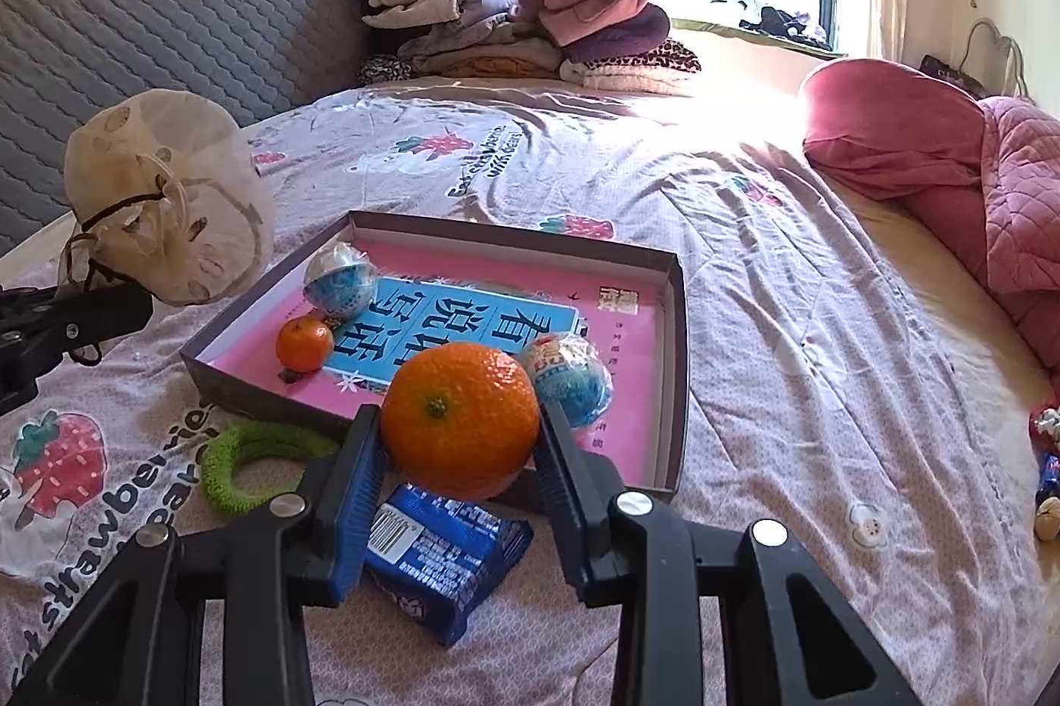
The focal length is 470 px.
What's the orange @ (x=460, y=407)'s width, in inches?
About 1.5 in.
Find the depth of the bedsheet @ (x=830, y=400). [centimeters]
I'd say 23.0 cm.
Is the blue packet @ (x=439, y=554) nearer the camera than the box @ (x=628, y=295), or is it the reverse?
The blue packet is closer to the camera.
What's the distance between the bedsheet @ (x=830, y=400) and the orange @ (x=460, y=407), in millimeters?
My estimate is 280 mm.
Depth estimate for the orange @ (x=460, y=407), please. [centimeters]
Around 10.0 cm.
